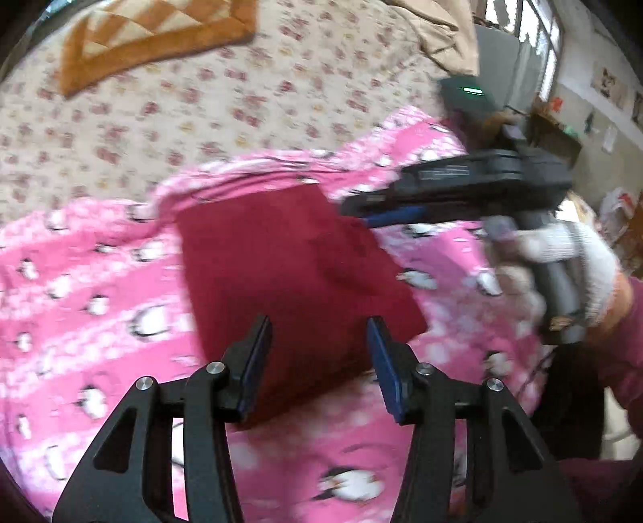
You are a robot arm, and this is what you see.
Prompt: How far is the point at [491, 174] located from the point at [381, 424]? (Unit: mm) Answer in JSON.
Response: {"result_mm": 188}

Prompt: Which is the closer of the two, the point at [491, 174] or the point at [221, 155]? Answer in JSON.
Response: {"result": "point at [491, 174]"}

Prompt: Is the point at [415, 419] less than 35 mm away from where the picture was taken? Answer in JSON.
Response: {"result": false}

Prompt: From this vantage point, how far off is the point at [381, 424]? (Unit: mm) Answer in JSON.
Response: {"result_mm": 159}

Prompt: hey which is further back, the point at [375, 338] or the point at [159, 163]
Answer in JSON.
Response: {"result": "point at [159, 163]"}

